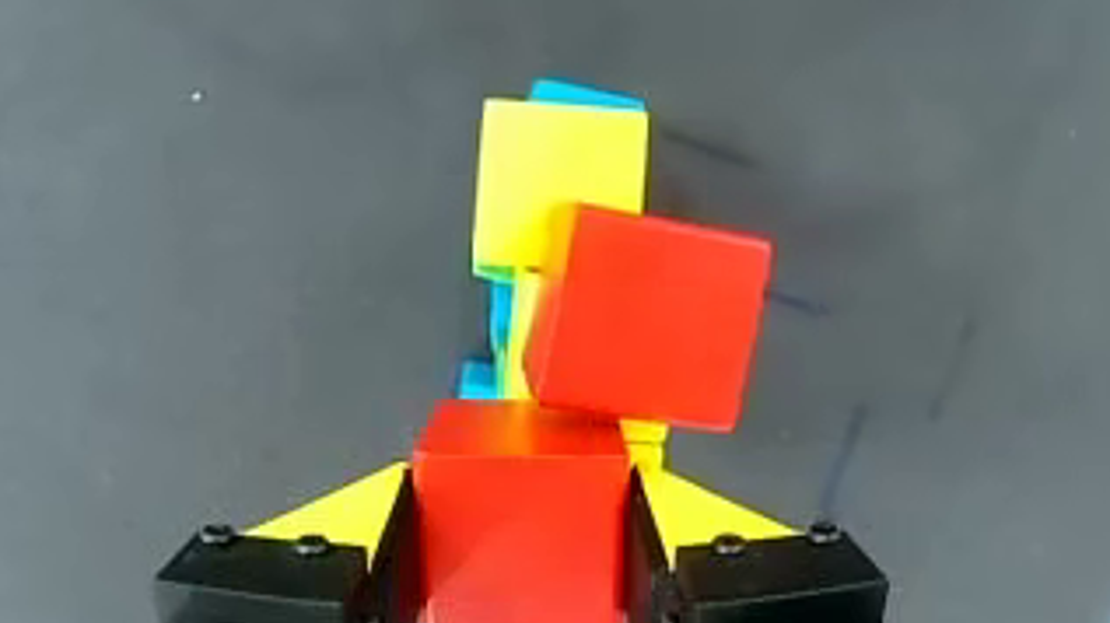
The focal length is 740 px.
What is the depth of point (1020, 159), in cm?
23.1
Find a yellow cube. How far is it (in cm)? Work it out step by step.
Position in the image: (551, 159)
Opposite edges: (476, 182), (643, 196)
Apparent span = √((643 − 476)² + (196 − 182)²) = 168 px
True span ≈ 3.0 cm
Distance from the camera = focal length × true span / apparent span = 740 × 3.0 / 168 = 13.2 cm
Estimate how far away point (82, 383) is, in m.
0.207
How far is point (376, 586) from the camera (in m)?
0.083
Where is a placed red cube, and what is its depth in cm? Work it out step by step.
Position in the image: (646, 327)
Opposite edges: (627, 414), (666, 222)
Apparent span = √((666 − 627)² + (414 − 222)²) = 196 px
True span ≈ 2.9 cm
Distance from the camera = focal length × true span / apparent span = 740 × 2.9 / 196 = 10.9 cm
